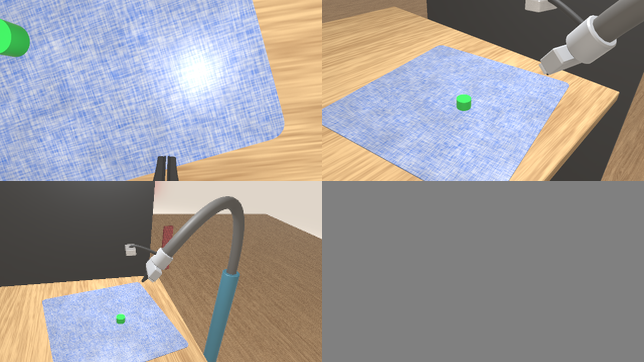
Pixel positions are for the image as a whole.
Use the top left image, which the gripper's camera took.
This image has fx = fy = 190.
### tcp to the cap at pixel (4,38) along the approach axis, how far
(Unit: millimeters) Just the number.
99

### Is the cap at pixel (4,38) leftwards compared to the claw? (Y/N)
Y.

